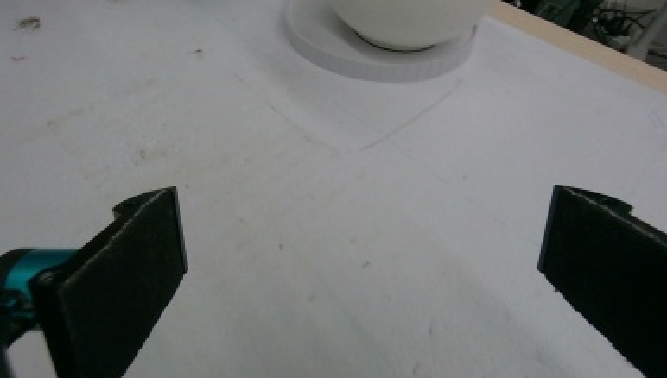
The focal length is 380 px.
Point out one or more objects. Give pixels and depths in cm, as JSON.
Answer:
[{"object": "bowl", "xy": [408, 9], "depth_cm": 23.6}]

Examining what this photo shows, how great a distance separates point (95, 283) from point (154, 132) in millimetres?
202

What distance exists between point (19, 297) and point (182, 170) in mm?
164

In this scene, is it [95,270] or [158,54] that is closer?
[95,270]

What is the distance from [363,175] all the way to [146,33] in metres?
0.23

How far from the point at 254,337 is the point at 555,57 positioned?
0.32 metres

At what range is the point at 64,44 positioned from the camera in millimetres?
295

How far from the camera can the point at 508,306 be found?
0.18 m

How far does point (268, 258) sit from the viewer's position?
18.9 cm

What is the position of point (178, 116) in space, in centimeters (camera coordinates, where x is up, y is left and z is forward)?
(4.9, 10.5, 24.9)

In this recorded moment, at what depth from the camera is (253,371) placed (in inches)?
6.15

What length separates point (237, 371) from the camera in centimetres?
15.6

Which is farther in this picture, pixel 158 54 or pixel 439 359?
pixel 158 54

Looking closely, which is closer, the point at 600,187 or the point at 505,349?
the point at 505,349

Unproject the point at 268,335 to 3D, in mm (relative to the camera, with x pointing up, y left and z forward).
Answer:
(-65, 29, 166)

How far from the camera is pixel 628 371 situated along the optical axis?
0.17 meters

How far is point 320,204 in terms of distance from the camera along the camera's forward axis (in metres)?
0.21

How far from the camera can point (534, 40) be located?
337mm
